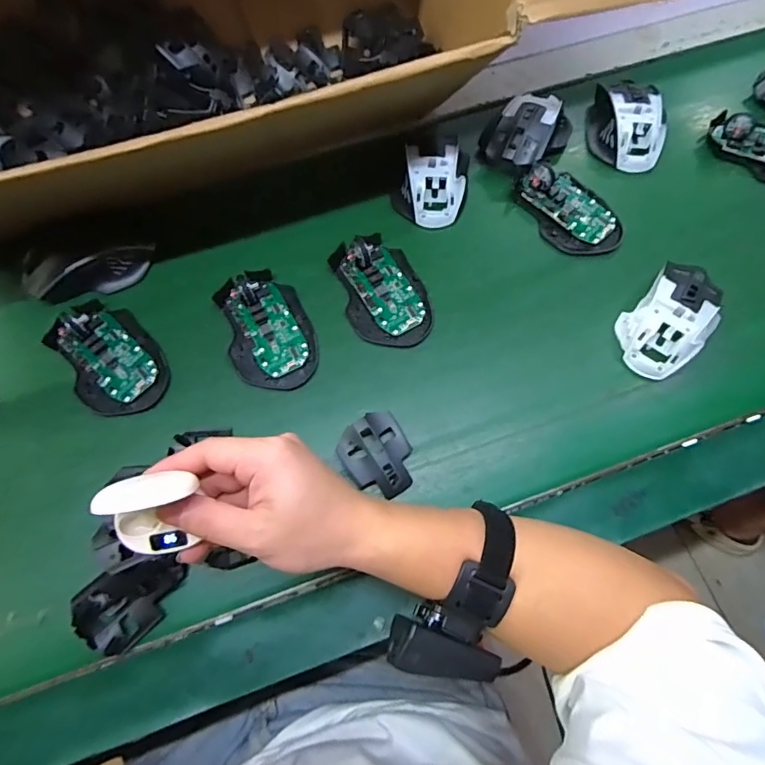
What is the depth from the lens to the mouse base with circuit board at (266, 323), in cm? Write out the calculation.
Edge pixels: (251, 271), (285, 391)
Actual span across the view ≈ 11.0 cm
Span in pixels = √((285 - 251)² + (391 - 271)²) = 125 px
Focal length ≈ 490 px
Depth = focal length × actual span / span in pixels = 490 × 11.0 / 125 = 43.1 cm
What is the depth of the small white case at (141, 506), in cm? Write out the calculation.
Edge pixels: (97, 493), (195, 493)
Actual span across the view ≈ 5.8 cm
Span in pixels = 195 - 97 = 98 px
Depth = focal length × actual span / span in pixels = 490 × 5.8 / 98 = 29.0 cm
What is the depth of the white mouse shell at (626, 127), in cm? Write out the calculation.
Edge pixels: (627, 80), (627, 173)
Actual span across the view ≈ 9.6 cm
Span in pixels = 173 - 80 = 93 px
Depth = focal length × actual span / span in pixels = 490 × 9.6 / 93 = 50.6 cm
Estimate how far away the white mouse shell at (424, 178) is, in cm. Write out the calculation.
Edge pixels: (430, 138), (430, 230)
Actual span across the view ≈ 9.1 cm
Span in pixels = 230 - 138 = 92 px
Depth = focal length × actual span / span in pixels = 490 × 9.1 / 92 = 48.5 cm
